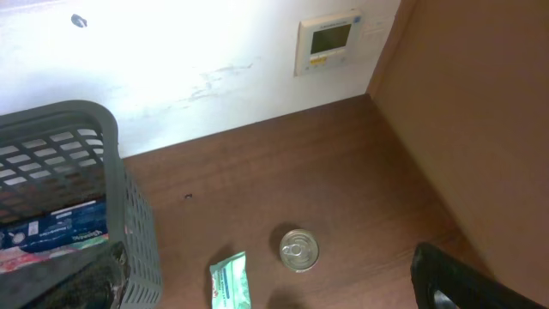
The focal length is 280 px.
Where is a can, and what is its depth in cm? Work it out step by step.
Pixel: (300, 251)
Edge pixels: (299, 229), (299, 272)
Apparent span = 272 - 229 = 43 px
True span ≈ 7.7 cm
Depth = focal length · true span / apparent span = 280 · 7.7 / 43 = 50.1 cm
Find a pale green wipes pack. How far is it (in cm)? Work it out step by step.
Pixel: (229, 280)
Edge pixels: (212, 283), (246, 280)
Apparent span = √((246 - 212)² + (283 - 280)²) = 34 px
True span ≈ 6.0 cm
Depth = focal length · true span / apparent span = 280 · 6.0 / 34 = 49.4 cm
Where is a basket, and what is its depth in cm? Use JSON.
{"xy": [62, 166], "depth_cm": 44.2}
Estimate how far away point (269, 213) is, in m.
0.593
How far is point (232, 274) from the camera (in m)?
0.489
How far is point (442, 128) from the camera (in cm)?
56.1
